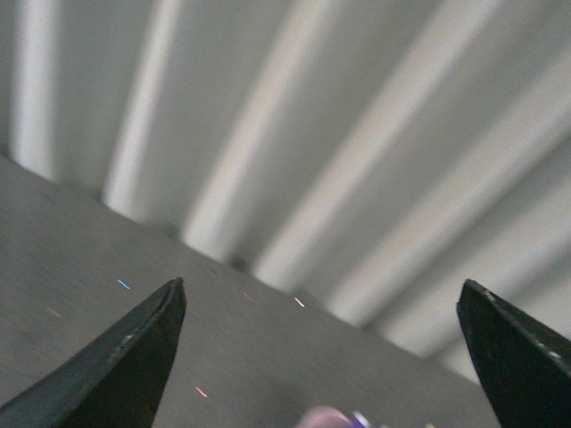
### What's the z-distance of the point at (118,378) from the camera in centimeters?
6.7cm

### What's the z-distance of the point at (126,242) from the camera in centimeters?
56.5cm

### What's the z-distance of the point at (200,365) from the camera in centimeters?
47.2cm

